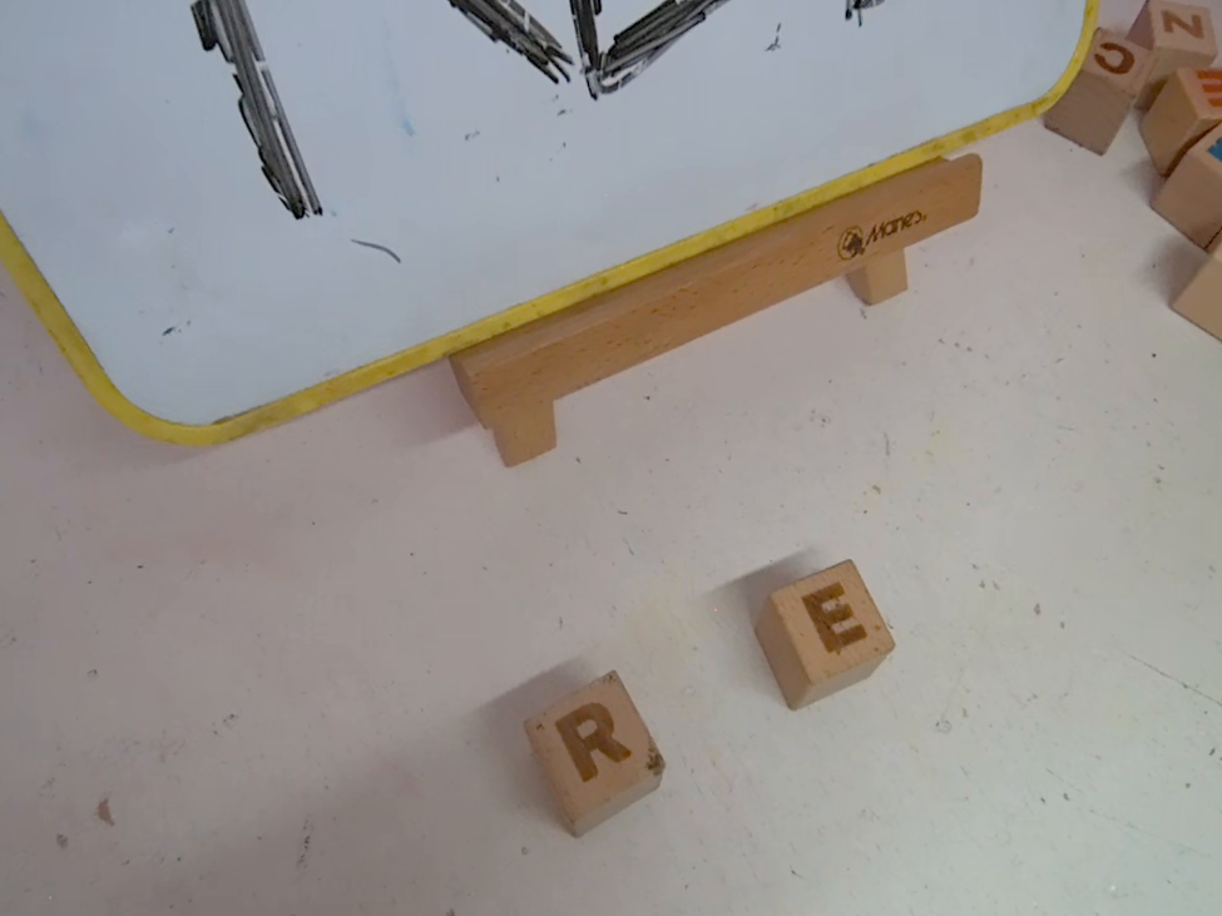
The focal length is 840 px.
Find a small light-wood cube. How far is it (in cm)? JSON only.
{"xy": [824, 633], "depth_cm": 25.2}
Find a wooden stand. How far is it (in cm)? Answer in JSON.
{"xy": [532, 366], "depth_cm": 24.8}
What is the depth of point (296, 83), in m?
0.200
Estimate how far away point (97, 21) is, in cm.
17.8
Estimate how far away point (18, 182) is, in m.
0.185
